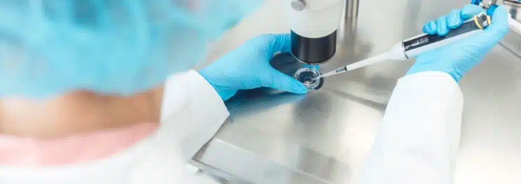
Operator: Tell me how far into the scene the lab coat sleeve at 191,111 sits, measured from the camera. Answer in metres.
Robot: 0.929
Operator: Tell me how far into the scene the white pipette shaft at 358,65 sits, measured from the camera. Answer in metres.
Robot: 1.010
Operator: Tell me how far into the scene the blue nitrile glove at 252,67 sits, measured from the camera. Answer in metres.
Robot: 1.020
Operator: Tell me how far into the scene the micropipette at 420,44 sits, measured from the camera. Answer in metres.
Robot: 0.964
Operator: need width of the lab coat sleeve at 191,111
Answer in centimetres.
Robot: 11.8
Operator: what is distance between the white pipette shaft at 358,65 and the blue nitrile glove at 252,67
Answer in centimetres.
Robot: 15.9
